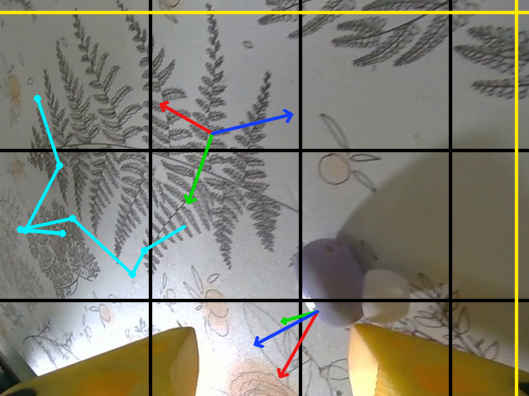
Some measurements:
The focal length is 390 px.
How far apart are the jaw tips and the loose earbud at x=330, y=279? 2.1 cm
